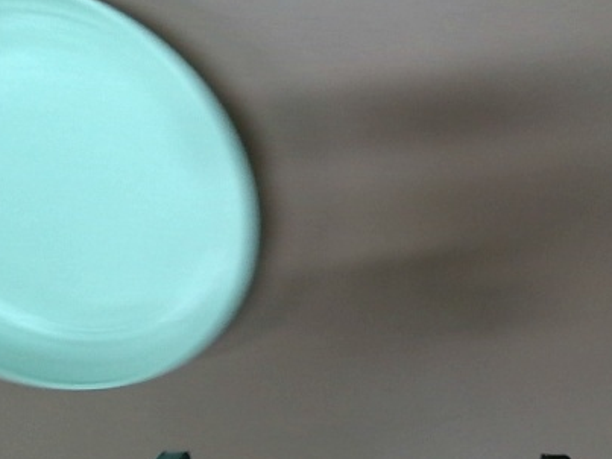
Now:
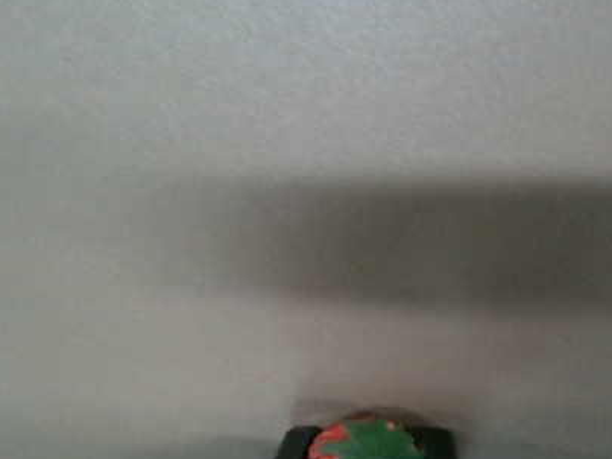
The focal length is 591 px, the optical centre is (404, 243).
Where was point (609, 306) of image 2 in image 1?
out of view
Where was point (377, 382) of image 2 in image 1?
out of view
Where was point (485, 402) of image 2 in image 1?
out of view
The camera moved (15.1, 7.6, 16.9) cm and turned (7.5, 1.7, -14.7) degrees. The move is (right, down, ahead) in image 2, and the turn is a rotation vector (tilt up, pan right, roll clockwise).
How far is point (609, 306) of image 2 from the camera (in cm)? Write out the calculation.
In image 1: out of view, so can't triangulate
Depth by eye: about 14.2 cm
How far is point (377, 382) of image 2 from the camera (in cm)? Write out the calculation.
In image 1: out of view, so can't triangulate
Depth by eye: about 14.9 cm
